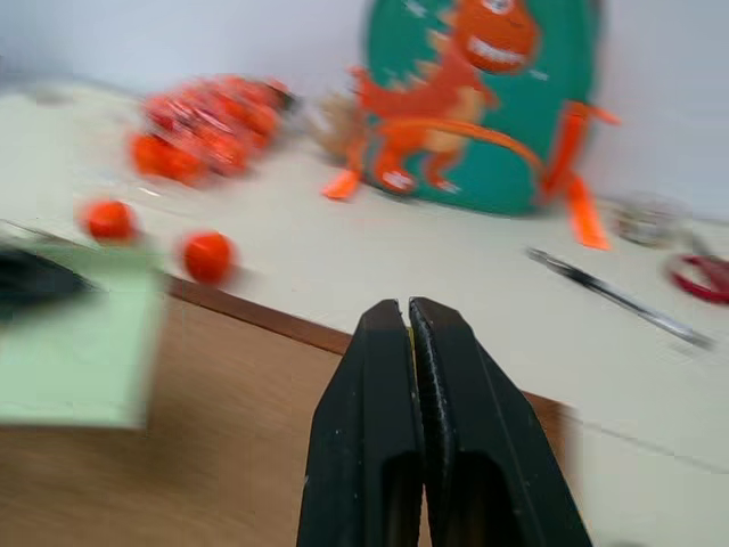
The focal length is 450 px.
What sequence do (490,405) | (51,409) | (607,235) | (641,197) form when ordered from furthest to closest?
(641,197)
(607,235)
(51,409)
(490,405)

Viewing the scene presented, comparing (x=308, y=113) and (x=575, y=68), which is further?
(x=308, y=113)

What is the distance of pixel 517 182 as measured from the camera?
466mm

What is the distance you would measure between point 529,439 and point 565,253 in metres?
0.40

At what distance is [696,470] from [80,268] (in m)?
0.30

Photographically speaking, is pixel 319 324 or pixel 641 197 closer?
pixel 319 324

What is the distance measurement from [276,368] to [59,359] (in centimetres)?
11.4

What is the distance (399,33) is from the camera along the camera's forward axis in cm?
44.5

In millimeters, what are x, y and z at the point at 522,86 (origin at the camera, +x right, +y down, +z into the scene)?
(160, -181, 427)

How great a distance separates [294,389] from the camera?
0.24 metres

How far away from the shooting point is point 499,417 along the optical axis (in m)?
0.06

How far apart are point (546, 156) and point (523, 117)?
0.05 meters

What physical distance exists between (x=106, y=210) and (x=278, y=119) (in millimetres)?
302

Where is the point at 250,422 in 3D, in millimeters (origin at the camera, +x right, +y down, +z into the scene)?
(-52, 72, 215)

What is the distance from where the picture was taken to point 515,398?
69 millimetres

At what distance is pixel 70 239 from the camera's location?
13.94 inches

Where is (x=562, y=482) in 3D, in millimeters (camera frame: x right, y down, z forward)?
(27, 27, 58)

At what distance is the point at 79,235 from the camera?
14.23 inches

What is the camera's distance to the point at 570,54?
41.1 centimetres

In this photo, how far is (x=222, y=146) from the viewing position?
19.34 inches

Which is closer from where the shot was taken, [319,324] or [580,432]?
[580,432]

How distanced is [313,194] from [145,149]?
0.599 feet

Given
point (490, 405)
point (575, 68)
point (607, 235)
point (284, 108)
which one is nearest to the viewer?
point (490, 405)
